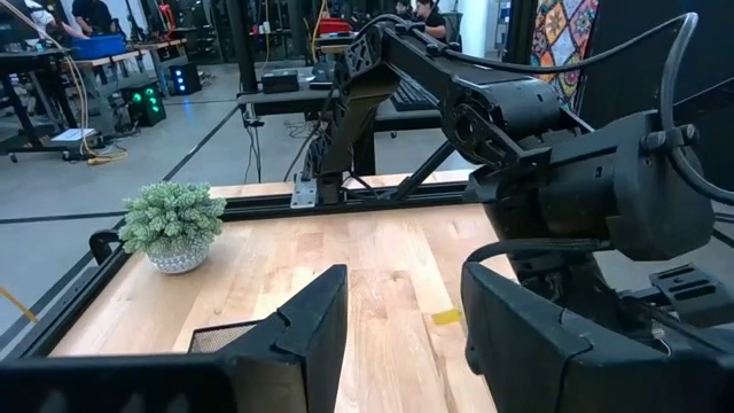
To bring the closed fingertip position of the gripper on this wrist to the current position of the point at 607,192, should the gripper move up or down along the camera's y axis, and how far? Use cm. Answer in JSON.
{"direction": "up", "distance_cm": 2.9}

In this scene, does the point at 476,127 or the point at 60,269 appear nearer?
the point at 476,127

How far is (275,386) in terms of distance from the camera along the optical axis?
0.048 metres

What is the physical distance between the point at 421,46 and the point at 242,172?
3.182 meters

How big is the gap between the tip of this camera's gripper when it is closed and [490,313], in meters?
0.030

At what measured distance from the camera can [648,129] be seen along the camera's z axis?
189 mm

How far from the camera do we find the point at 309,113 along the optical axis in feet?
3.986

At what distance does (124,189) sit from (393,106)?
2.832 metres

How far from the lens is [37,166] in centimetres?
372.0

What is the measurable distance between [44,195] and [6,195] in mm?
344

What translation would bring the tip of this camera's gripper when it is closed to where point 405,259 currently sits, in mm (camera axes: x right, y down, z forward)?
(50, 64, 520)

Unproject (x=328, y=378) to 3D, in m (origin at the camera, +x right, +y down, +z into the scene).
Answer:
(-0.009, 0.035, 0.077)

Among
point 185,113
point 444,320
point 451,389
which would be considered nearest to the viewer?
point 451,389

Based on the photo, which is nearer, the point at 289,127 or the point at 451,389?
the point at 451,389

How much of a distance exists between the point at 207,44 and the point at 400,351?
617.5 cm

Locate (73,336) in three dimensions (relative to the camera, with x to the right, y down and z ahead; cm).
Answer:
(-40.6, 17.3, 50.4)

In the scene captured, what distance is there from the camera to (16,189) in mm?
3210

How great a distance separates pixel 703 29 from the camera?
2.361 m

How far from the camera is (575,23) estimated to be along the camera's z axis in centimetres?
343.3

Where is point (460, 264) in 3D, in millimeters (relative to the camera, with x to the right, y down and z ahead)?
(148, 89, 610)

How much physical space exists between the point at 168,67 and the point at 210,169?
283.9 centimetres

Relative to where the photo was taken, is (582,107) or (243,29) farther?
(582,107)

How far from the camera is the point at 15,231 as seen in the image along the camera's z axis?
2.577 metres

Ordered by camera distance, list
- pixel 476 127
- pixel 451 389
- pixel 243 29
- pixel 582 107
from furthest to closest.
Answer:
pixel 582 107 > pixel 243 29 > pixel 451 389 > pixel 476 127

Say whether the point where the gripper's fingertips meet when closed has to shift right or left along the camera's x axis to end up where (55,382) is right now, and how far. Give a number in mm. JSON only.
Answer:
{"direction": "left", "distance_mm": 40}

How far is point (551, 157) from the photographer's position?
231 millimetres

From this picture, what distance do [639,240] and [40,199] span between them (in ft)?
13.187
